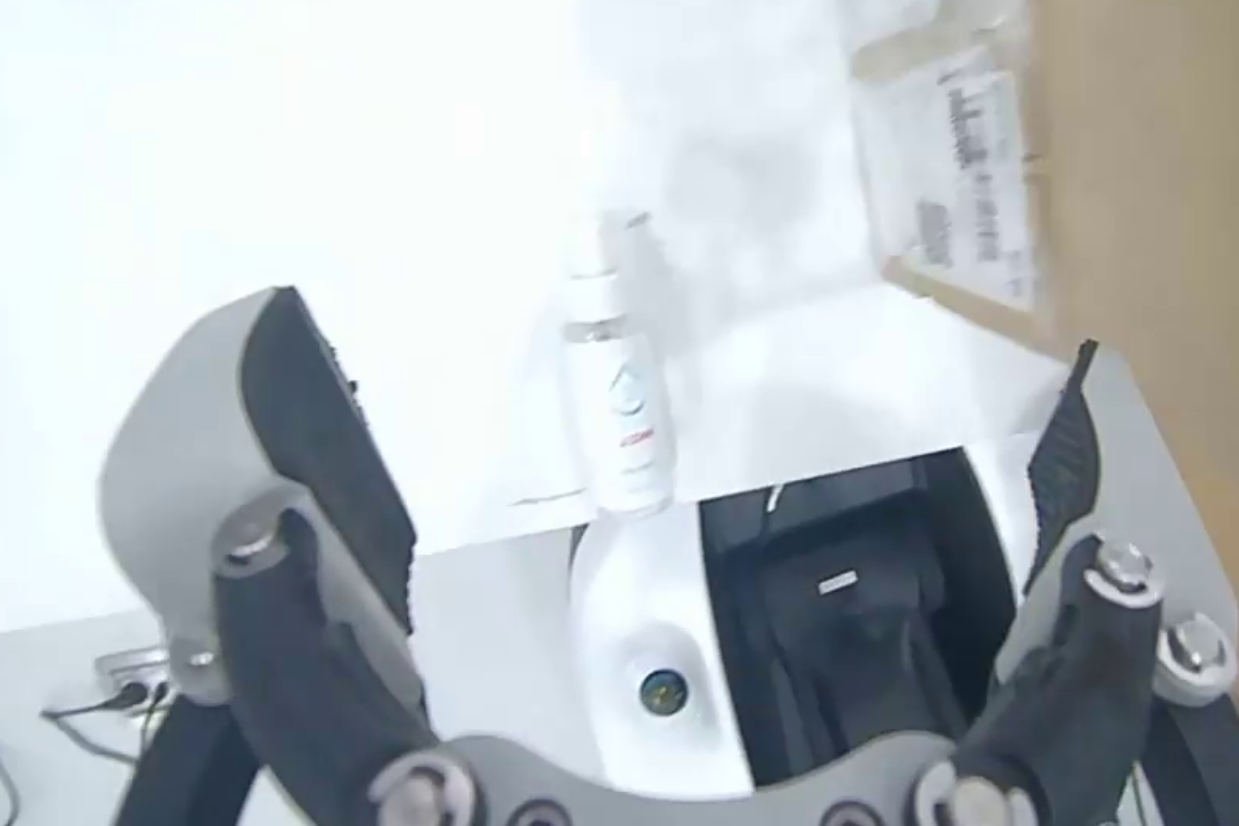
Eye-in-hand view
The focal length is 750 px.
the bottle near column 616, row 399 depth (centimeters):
33.0
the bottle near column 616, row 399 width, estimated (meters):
0.040
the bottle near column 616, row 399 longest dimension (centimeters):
13.5
